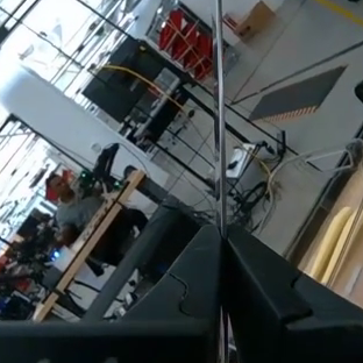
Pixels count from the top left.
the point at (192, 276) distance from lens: 7 centimeters
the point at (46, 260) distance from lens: 307 centimeters
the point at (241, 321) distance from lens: 8 centimeters
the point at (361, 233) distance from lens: 47 centimeters
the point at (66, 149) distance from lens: 355 centimeters
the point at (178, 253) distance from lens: 261 centimeters
